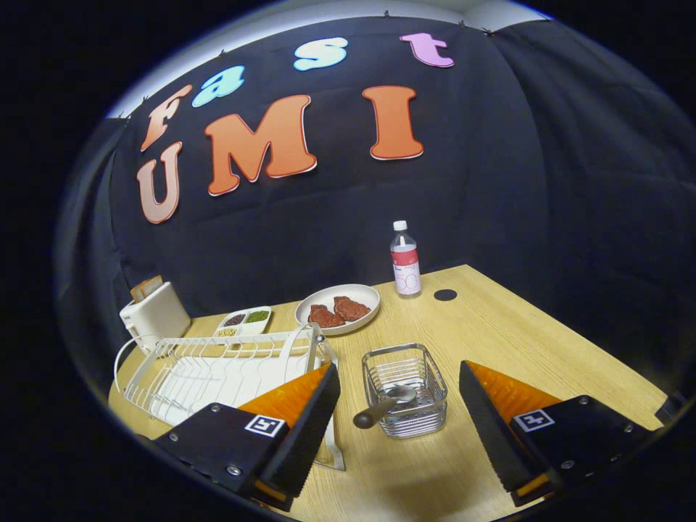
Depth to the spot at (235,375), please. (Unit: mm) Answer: 338mm
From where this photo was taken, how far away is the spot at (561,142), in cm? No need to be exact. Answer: 39cm
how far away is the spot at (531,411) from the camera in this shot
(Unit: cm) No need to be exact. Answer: 6cm
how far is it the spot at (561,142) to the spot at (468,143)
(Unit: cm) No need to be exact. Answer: 30cm
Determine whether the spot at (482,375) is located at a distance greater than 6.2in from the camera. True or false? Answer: False
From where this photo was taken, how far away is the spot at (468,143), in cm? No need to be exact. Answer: 57cm
